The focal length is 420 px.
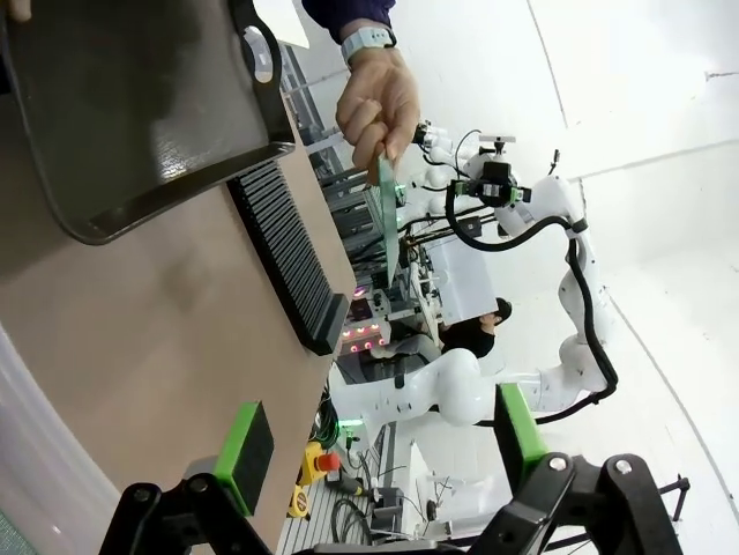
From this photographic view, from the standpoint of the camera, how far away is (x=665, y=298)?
3.837 metres

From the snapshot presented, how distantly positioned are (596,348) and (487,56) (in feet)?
12.317

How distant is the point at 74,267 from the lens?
1.004 feet

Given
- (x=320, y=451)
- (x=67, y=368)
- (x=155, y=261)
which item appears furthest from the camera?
(x=320, y=451)

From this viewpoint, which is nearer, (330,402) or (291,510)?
(291,510)

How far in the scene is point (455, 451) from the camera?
3287 millimetres

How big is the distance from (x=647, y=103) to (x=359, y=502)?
186.24 inches

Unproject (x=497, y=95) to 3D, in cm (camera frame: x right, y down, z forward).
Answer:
(128.5, -190.6, 381.4)

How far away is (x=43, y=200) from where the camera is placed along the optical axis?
280mm

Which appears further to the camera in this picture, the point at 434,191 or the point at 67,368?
the point at 434,191

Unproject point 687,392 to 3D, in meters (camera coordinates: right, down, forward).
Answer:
(2.777, 0.951, 2.823)

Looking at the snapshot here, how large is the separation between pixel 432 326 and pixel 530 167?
7.735ft

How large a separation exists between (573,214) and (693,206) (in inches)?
191.46

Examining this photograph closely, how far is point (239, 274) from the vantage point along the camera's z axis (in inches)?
23.17

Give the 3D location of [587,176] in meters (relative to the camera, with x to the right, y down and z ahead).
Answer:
(2.399, -1.187, 4.099)

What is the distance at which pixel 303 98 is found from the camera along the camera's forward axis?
3869mm

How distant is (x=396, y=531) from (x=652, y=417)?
290.1cm

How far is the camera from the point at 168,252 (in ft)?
1.453

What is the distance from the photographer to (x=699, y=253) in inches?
161.81

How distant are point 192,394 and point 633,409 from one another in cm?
367.4

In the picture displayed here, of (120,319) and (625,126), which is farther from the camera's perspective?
(625,126)

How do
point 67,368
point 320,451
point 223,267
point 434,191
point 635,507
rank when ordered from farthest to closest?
point 434,191 → point 320,451 → point 223,267 → point 67,368 → point 635,507

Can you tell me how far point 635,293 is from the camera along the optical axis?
411.3 cm
